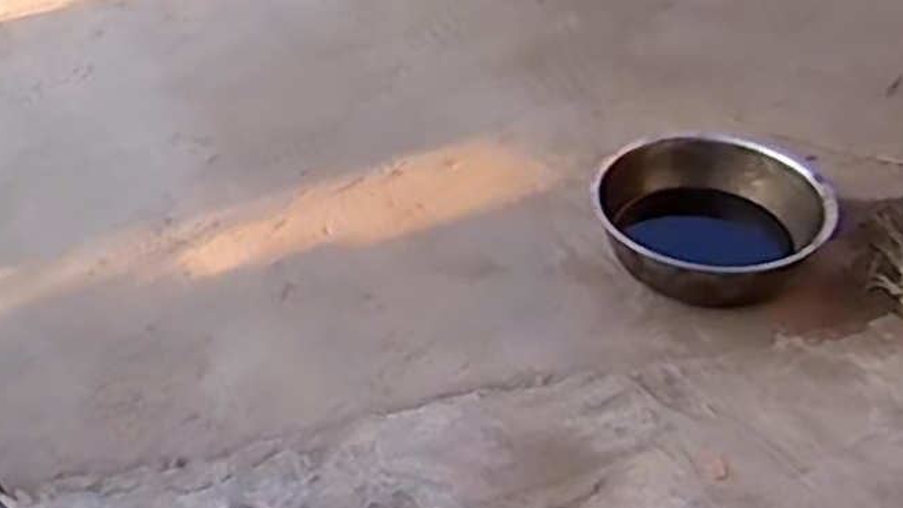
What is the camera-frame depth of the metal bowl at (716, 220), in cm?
124.6
